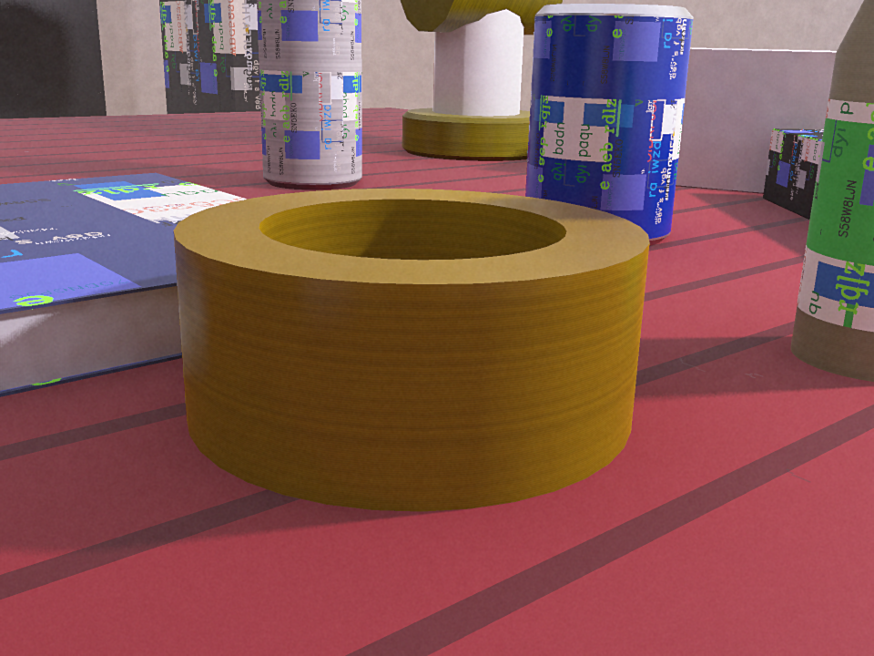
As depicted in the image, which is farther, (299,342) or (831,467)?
(831,467)

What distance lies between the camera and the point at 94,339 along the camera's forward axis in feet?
0.808

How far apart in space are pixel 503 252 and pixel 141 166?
1.580ft

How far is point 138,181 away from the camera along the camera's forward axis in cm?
43.5

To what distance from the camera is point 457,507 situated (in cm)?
18.1

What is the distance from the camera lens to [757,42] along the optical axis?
458.4 cm

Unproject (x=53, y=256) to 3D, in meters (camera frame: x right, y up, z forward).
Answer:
(-0.123, 0.023, 0.283)

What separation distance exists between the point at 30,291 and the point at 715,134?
48.3 cm

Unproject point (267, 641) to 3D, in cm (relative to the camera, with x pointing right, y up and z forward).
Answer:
(-2.7, -5.0, 14.0)

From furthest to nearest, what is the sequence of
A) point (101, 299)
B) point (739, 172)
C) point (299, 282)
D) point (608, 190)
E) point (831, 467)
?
point (739, 172) > point (608, 190) > point (101, 299) > point (831, 467) > point (299, 282)

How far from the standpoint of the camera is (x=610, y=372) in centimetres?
19.3

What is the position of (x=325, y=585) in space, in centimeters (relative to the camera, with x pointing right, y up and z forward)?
(-2.0, -4.5, 15.5)

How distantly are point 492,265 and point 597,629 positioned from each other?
7.3cm

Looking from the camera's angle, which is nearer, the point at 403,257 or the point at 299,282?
the point at 299,282

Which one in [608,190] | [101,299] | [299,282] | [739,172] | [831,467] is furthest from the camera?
[739,172]

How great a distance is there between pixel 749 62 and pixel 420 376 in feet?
1.621

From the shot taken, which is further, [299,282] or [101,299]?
[101,299]

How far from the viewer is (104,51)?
3.496 metres

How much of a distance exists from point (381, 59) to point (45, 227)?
3.759 metres

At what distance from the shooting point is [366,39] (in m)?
3.854

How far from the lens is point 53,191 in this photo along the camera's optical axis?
1.315 ft

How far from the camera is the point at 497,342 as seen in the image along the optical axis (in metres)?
0.172

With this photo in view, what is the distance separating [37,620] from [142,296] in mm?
124
